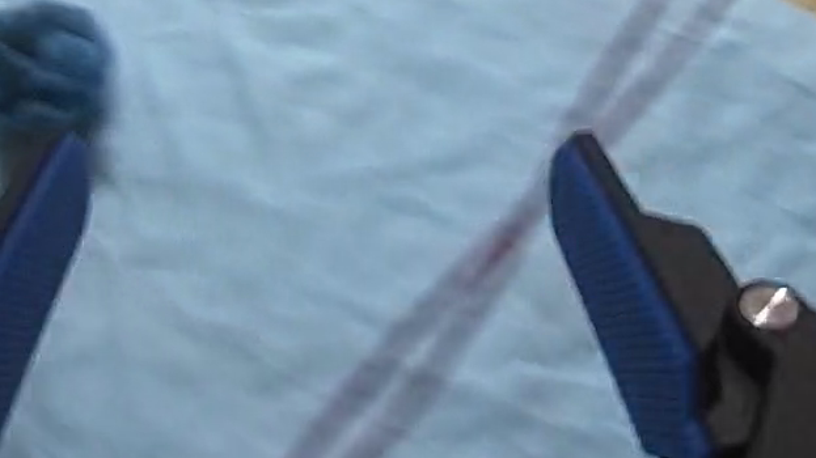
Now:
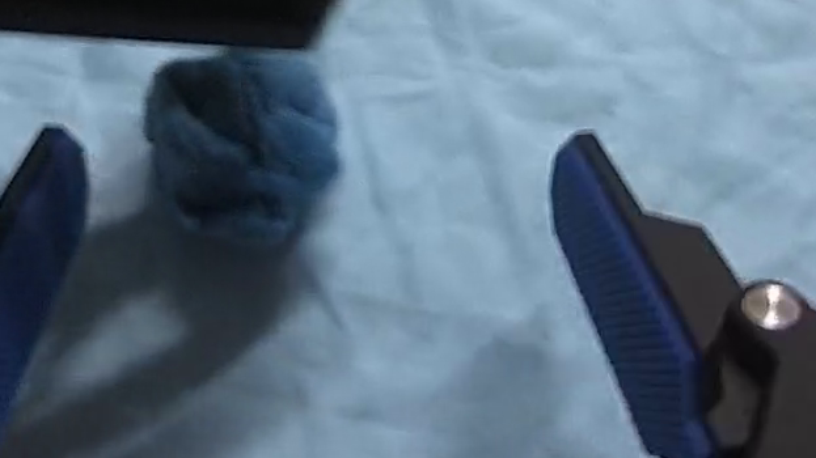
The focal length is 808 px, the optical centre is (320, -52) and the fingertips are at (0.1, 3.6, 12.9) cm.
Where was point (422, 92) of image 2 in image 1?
[183, 31]
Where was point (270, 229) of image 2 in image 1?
[53, 118]
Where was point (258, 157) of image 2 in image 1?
[39, 63]
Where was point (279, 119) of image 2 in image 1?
[57, 40]
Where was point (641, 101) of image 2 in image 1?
[363, 23]
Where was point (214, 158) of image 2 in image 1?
[11, 68]
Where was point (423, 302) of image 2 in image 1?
[183, 176]
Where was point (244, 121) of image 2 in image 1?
[31, 42]
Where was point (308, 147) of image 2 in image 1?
[77, 57]
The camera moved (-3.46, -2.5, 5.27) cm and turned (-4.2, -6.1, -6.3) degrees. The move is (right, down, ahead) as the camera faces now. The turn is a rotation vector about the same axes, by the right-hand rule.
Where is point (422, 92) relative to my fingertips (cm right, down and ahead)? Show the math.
In image 1: (183, 31)
Lens distortion: small
Without the rotation = (183, 31) rotated by (4.2, 6.1, 6.3) degrees = (266, -40)
Disparity in x = 266 − 422 = -156 px
Pixels from centre = 266 − 320 = -54 px
Depth = (focal length × move right − pixels from centre × move ahead) ÷ disparity = (808 × (-3.46) − (-54) × 5.27) ÷ (-156) = (-2795.68 − (-284.58)) ÷ (-156) = -2511.1 ÷ (-156) = 16.1 cm
Right of the camera = (x − centre x) × depth ÷ focal length = (422 − 320) × 16.1 ÷ 808 = 2.0 cm
Down from the camera = (y − centre y) × depth ÷ focal length = (92 − (-52)) × 16.1 ÷ 808 = 2.9 cm
From the fingertips = (right, down, depth) − fingertips = (2.0, 2.9, 16.1) − (0.1, 3.6, 12.9) = (1.9, -0.7, 3.2) cm
Between the fingers? no
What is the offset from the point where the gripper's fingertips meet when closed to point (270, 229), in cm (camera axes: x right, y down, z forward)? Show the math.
In image 1: (53, 118)
Lens distortion: large, but it has little effect on this depth
Without the rotation = (53, 118) rotated by (4.2, 6.1, 6.3) degrees = (135, 29)
Disparity in y = 29 − 229 = -200 px
Pixels from centre = 29 − (-52) = 81 px
Depth = (focal length × move down − pixels from centre × move ahead) ÷ disparity = (808 × (-2.5) − 81 × 5.27) ÷ (-200) = (-2020 − 426.87) ÷ (-200) = -2446.87 ÷ (-200) = 12.2 cm
Right of the camera ≈ -0.8 cm
Down from the camera ≈ 4.4 cm
From the fingertips = (right, down, depth) − fingertips = (-0.8, 4.4, 12.2) − (0.1, 3.6, 12.9) = (-0.9, 0.8, -0.7) cm
Between the fingers? yes
